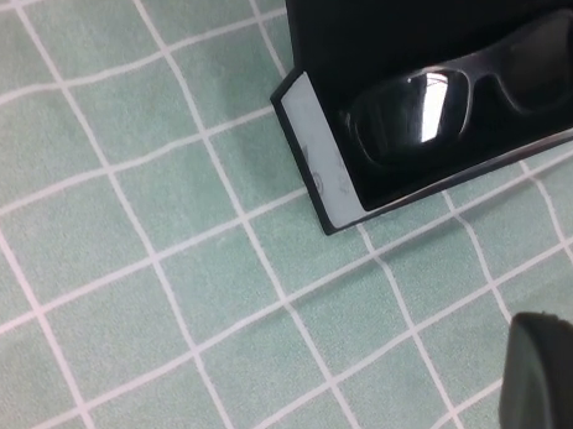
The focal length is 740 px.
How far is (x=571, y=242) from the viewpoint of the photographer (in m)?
0.36

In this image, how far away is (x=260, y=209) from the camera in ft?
1.04

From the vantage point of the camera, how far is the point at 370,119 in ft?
1.00

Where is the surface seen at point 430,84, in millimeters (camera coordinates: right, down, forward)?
(60, -54, 311)

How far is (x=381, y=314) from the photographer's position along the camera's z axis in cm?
31.9

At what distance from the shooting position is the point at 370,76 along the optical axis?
12.01 inches

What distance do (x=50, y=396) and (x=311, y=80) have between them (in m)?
0.15

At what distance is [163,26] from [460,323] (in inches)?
7.24

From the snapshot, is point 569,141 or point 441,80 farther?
point 569,141

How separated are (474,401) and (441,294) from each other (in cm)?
4.8

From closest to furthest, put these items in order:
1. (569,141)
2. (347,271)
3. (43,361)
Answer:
(43,361) → (347,271) → (569,141)

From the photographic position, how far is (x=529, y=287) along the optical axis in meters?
0.35

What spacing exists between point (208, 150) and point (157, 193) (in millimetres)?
29

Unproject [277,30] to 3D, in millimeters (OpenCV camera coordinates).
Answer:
(-4, -84, 339)

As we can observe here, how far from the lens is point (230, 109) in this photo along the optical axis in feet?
1.06

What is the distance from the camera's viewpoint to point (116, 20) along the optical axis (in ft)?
1.04

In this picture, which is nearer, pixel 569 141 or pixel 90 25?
pixel 90 25

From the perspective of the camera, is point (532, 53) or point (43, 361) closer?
point (43, 361)

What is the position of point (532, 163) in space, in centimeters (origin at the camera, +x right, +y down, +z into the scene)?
(11.8, -2.4, 36.2)

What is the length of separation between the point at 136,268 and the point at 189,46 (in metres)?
0.10

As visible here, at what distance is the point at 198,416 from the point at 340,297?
7.6 centimetres

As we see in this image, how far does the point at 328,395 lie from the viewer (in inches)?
11.97

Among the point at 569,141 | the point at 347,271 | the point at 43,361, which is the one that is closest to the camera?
the point at 43,361
